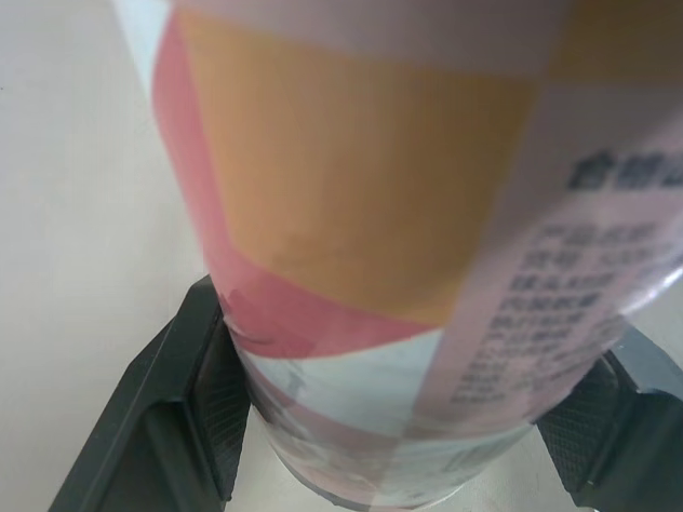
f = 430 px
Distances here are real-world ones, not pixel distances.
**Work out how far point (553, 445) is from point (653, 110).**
58 mm

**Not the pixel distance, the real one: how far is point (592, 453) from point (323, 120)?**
63 mm

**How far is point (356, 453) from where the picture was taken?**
61 mm

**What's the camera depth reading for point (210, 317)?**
66 mm

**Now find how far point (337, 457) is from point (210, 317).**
29 mm

